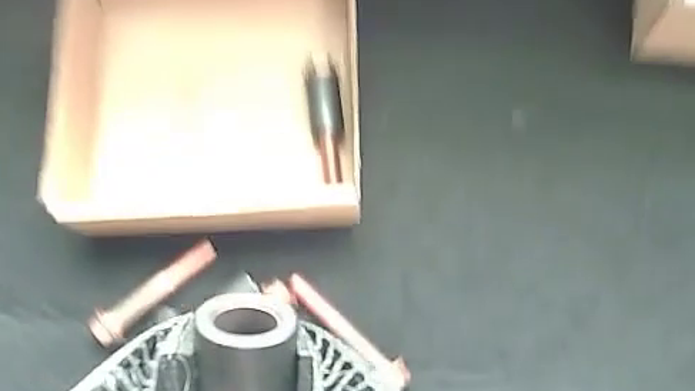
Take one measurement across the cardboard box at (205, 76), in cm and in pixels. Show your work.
Real size ≈ 16.3 cm
Opposite edges: (50, 83), (355, 71)
Size in the image = √((355 - 50)² + (83 - 71)²) = 305 px
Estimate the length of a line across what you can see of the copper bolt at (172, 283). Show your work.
Real size ≈ 7.7 cm
Opposite edges: (93, 335), (216, 255)
Size in the image = √((216 - 93)² + (335 - 255)²) = 147 px
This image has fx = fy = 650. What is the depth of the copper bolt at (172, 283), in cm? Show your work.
Depth = focal length · real size / size in the image = 650 · 7.7 / 147 = 34.0 cm
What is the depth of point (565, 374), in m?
0.311
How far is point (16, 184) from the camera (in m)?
0.383
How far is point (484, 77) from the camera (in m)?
0.353
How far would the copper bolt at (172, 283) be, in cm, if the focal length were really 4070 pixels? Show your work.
Depth = focal length · real size / size in the image = 4070 · 7.7 / 147 = 213.2 cm
